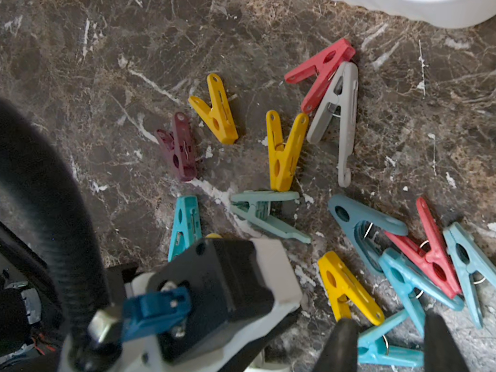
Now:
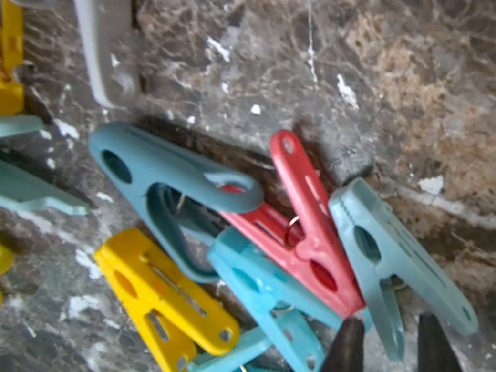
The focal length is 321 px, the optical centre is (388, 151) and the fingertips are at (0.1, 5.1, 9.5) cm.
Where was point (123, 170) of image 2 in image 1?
[345, 215]
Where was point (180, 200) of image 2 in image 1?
[367, 232]
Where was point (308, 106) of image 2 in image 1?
[431, 186]
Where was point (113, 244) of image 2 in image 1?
[327, 256]
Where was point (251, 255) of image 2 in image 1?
[401, 260]
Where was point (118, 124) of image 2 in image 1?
[343, 194]
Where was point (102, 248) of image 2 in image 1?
[323, 257]
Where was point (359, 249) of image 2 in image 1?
[458, 256]
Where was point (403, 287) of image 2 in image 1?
[482, 281]
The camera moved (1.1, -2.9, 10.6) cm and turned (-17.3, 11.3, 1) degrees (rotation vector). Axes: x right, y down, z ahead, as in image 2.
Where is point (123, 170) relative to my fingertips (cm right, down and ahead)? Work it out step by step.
Match in image 1: (345, 215)
Lens distortion: small
Corrected for the turn = (345, 215) rotated by (17.3, -11.3, -1) degrees = (279, 119)
Shift in x = 279 - 123 = 156 px
Pixels from centre = 279 - 388 = -109 px
Depth = (focal length * move right - pixels from centre * move ahead) / shift = (321 * 1.1 - (-109) * 10.6) / 156 = (353.1 - (-1155.4)) / 156 = 1508.5 / 156 = 9.7 cm
Right of the camera = (x - centre x) * depth / focal length = (123 - 388) * 9.7 / 321 = -8.0 cm
Down from the camera = (y - centre y) * depth / focal length = (170 - 151) * 9.7 / 321 = 0.6 cm
From the fingertips = (right, down, depth) - fingertips = (-8.0, 0.6, 9.7) - (0.1, 5.1, 9.5) = (-8.1, -4.5, 0.2) cm
If I closed now, would that point be between the fingertips? no
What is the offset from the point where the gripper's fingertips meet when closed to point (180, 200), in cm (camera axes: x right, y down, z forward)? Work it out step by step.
Match in image 1: (367, 232)
Lens distortion: small
Corrected for the turn = (367, 232) rotated by (17.3, -11.3, -1) degrees = (303, 135)
Shift in x = 303 - 180 = 123 px
Pixels from centre = 303 - 388 = -85 px
Depth = (focal length * move right - pixels from centre * move ahead) / shift = (321 * 1.1 - (-85) * 10.6) / 123 = (353.1 - (-901)) / 123 = 1254.1 / 123 = 10.2 cm
Right of the camera ≈ -6.6 cm
Down from the camera ≈ 1.4 cm
From the fingertips = (right, down, depth) - fingertips = (-6.6, 1.4, 10.2) - (0.1, 5.1, 9.5) = (-6.7, -3.7, 0.7) cm
If I closed now, would that point be between the fingertips? no
